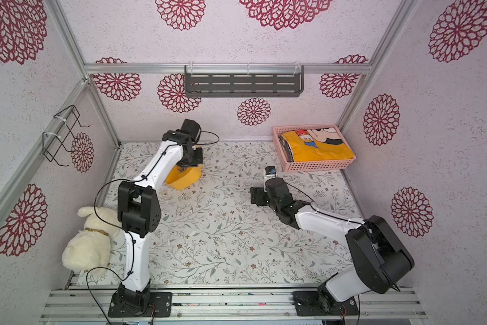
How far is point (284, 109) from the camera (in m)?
1.143
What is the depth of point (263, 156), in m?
1.187
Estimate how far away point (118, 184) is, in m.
1.074
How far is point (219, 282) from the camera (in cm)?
80.6
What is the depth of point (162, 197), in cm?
102.5
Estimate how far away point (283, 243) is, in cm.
89.0
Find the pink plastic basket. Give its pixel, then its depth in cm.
(287, 166), 107.0 cm
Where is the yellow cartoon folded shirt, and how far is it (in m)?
(314, 144), 1.120 m
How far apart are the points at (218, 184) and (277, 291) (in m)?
0.484
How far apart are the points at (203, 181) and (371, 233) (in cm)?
70.0
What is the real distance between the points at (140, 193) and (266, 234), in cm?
56.0
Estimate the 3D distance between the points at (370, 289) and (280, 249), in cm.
38.8
